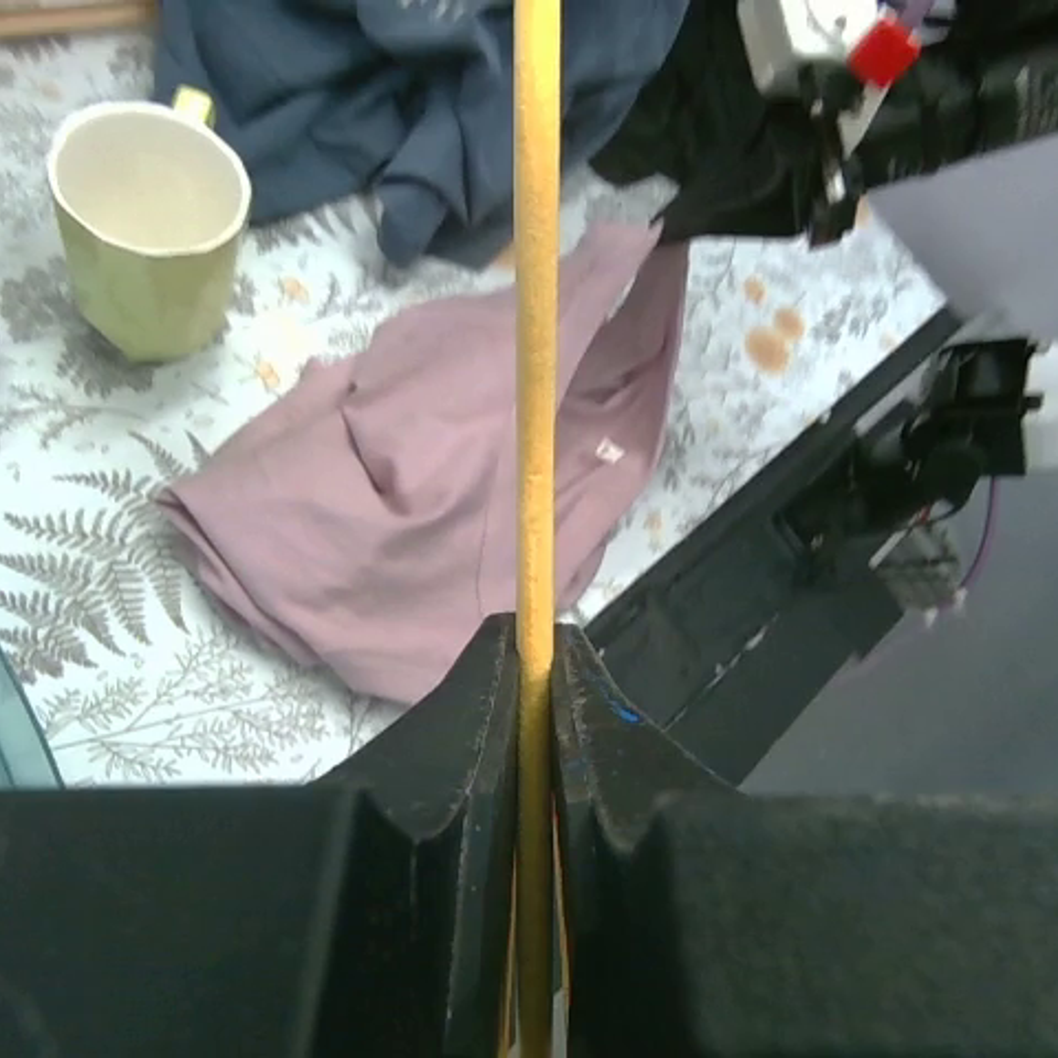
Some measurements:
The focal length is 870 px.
Input: Is the width of the cream mug too great for fingers that open to 2 in? (yes/no)
Output: Yes
Input: Which way along the image's horizontal axis does the pink fabric at pixel (351, 523) need to go to meet the cream mug? Reply with left or right.
Output: left
Input: If the robot picked up the pink fabric at pixel (351, 523), which way would it have to carry it in the image to reach the cream mug, down or up?
Output: up
